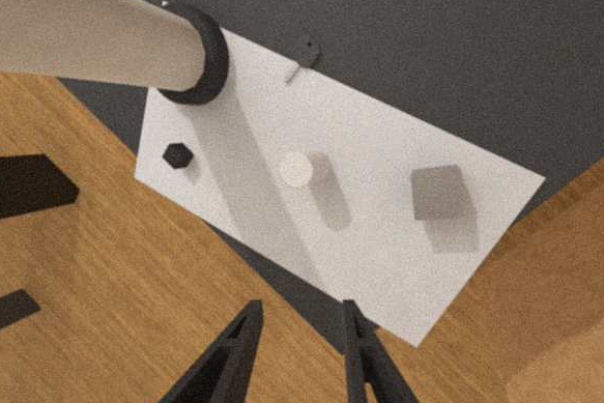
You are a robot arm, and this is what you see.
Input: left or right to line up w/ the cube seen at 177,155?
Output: left
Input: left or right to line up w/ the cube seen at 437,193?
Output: right
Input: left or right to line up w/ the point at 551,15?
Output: right
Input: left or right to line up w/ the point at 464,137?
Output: right
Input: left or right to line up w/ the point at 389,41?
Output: right
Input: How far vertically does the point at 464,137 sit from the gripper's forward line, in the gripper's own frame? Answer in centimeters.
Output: 2.9 centimeters up.
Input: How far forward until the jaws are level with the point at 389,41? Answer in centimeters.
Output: Around 20.6 centimeters to go.
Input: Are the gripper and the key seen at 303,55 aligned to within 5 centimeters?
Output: no
